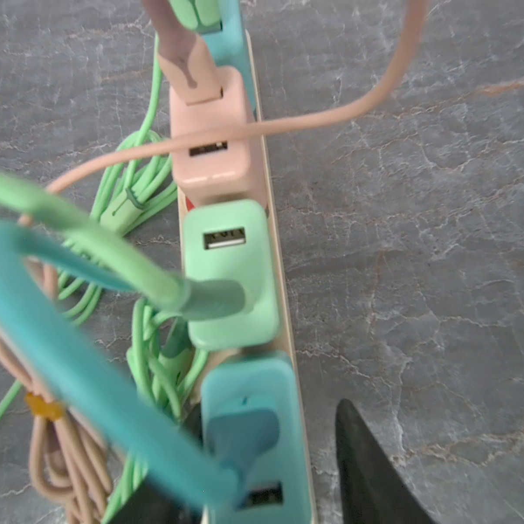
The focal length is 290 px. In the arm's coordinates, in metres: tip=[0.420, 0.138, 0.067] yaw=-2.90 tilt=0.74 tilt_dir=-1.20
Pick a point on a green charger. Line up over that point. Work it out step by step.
Green charger: at (210, 241)
Spot straight below the gripper: (269, 422)
Gap right in the picture ≈ -0.013 m
Gap up in the picture ≈ 0.047 m
Picture right, in the arm's axes = (cos(yaw), sin(yaw)) = (cos(-2.90), sin(-2.90)) = (-0.971, -0.239)
Picture up, in the arm's axes = (-sin(yaw), cos(yaw)) = (0.239, -0.971)
Move = gap right * picture right + gap up * picture up = -0.013 * (-0.971, -0.239) + 0.047 * (0.239, -0.971) = (0.024, -0.043) m
Target = tip + move = (0.420, 0.138) + (0.024, -0.043) = (0.444, 0.095) m
Length of the move = sqrt(0.024^2 + (-0.043)^2) = 0.049 m
Lined up before moving (within 0.02 m)? 0.049 >= 0.02, so no
